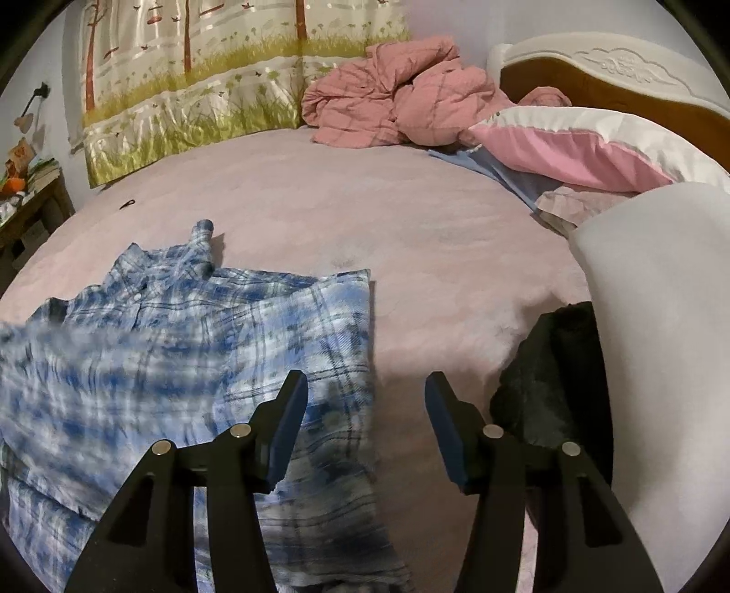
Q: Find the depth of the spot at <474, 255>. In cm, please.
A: I'd say 31.2 centimeters.
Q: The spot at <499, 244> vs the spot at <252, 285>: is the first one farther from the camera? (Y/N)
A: Y
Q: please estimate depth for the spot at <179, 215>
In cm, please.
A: 44.8 centimeters from the camera.
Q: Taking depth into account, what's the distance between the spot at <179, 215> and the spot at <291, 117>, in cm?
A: The distance is about 73.4 centimeters.
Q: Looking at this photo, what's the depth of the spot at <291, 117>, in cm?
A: It's roughly 90.6 centimeters from the lens.
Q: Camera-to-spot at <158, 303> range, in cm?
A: Somewhere near 26.9 centimeters.
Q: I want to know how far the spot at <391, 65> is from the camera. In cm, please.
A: About 60.0 centimeters.
